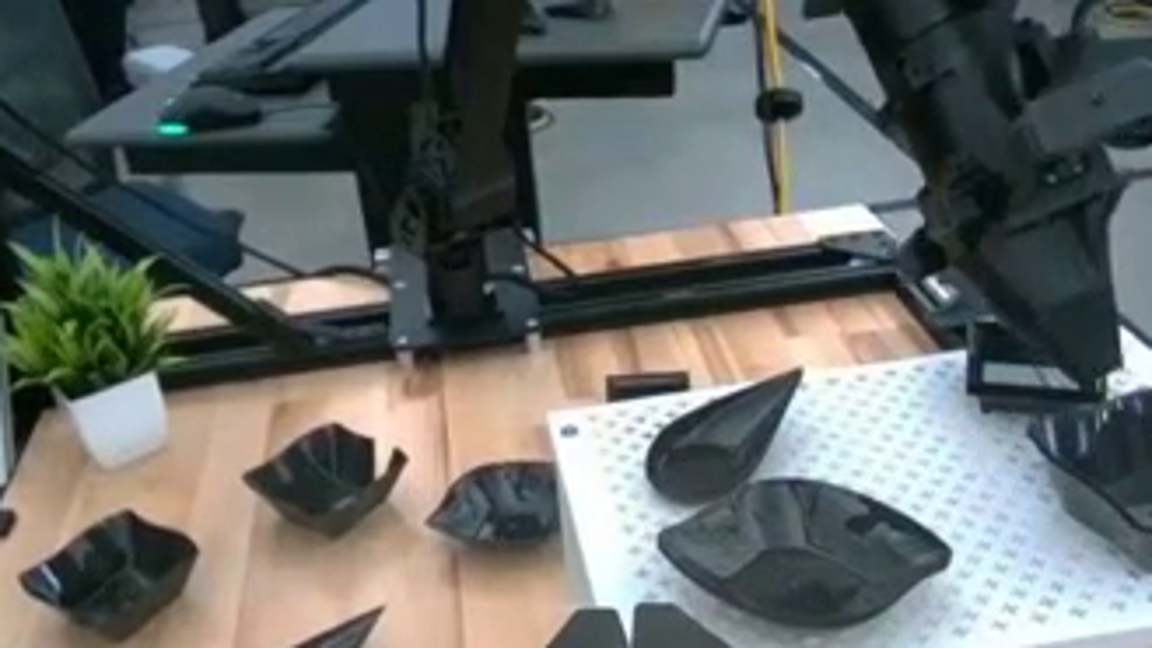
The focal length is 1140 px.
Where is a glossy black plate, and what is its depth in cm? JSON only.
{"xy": [800, 551], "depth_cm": 44.4}
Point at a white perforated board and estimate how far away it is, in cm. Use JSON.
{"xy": [1041, 597], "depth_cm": 45.0}
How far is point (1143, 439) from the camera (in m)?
0.473
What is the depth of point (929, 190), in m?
0.488
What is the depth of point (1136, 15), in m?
4.163
